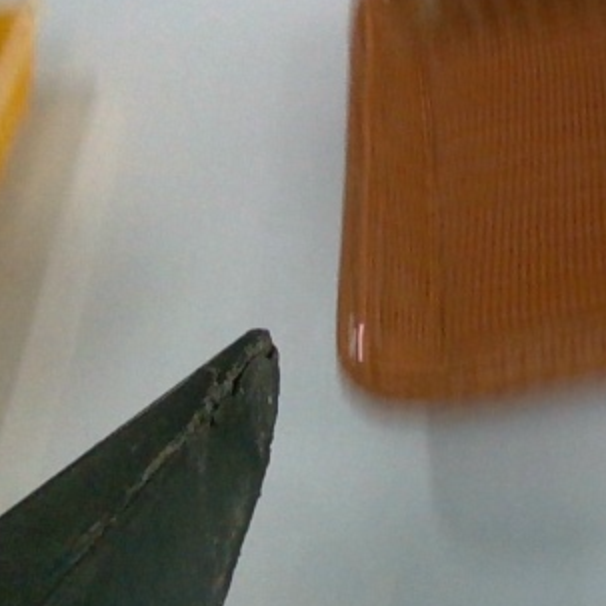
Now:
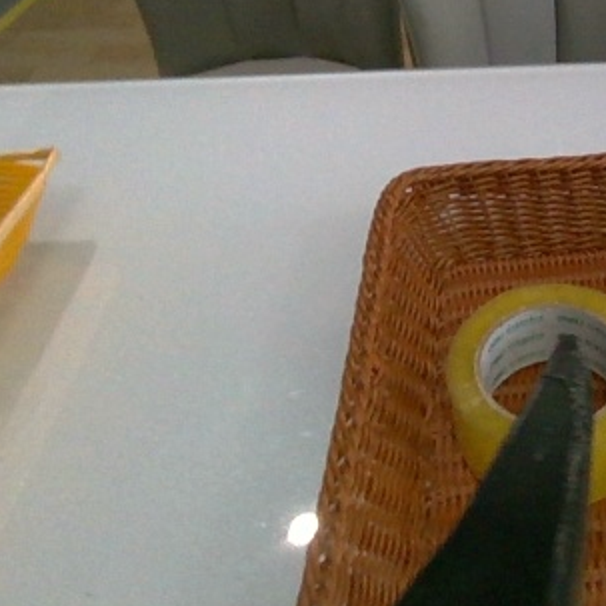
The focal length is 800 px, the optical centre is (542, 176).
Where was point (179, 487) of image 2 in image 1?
[219, 272]
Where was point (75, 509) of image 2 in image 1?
[133, 300]
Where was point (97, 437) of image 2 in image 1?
[138, 242]
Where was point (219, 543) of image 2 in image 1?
[263, 310]
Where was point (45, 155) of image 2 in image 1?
out of view
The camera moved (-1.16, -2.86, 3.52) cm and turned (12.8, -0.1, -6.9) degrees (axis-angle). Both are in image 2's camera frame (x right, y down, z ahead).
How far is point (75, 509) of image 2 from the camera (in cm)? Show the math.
Match in image 1: (133, 300)
Lens distortion: too large to triangulate
Estimated depth ≈ 43.2 cm
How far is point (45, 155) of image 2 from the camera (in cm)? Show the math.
Match in image 1: out of view, so can't triangulate
Estimated depth ≈ 58.1 cm
